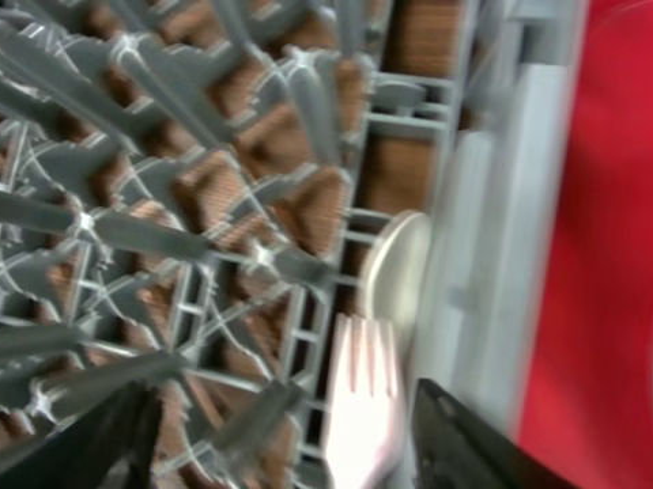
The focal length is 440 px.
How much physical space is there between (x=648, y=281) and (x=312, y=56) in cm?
16.2

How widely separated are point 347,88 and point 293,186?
0.054m

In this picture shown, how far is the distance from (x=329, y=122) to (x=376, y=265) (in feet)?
0.170

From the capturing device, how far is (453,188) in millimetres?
139

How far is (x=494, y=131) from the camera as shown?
122mm

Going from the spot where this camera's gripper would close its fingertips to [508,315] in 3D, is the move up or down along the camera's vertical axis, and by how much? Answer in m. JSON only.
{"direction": "up", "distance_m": 0.019}

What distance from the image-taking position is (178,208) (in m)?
0.202

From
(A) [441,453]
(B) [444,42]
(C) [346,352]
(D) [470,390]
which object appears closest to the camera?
(A) [441,453]

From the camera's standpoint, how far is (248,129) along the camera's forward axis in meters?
0.210

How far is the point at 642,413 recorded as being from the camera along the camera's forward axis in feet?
0.594

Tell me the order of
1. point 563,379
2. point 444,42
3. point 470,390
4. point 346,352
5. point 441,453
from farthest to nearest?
point 444,42 > point 563,379 > point 346,352 > point 470,390 > point 441,453

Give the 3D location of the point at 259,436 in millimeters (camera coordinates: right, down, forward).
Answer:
(-20, 56, 126)

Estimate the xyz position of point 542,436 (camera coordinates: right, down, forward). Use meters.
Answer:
(0.085, 0.077, 0.183)

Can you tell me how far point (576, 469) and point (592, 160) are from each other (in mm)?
124

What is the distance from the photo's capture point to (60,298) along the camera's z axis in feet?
0.661

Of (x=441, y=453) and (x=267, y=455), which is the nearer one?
(x=441, y=453)

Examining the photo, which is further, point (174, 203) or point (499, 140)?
point (174, 203)

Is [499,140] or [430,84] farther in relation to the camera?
[430,84]

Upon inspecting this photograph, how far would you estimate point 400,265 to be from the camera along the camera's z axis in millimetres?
167

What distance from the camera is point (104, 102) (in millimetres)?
185

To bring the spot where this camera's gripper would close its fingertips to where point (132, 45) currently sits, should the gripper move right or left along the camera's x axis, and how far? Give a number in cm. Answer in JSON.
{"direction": "left", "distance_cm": 4.6}

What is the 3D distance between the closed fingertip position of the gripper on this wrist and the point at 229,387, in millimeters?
105

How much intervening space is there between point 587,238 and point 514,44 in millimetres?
100

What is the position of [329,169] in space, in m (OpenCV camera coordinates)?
(0.001, -0.034, 0.201)

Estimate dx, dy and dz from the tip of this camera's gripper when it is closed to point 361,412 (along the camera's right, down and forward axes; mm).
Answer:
(21, 20, 48)

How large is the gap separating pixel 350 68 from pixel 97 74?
12.7 centimetres

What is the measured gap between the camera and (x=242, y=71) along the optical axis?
0.215 metres
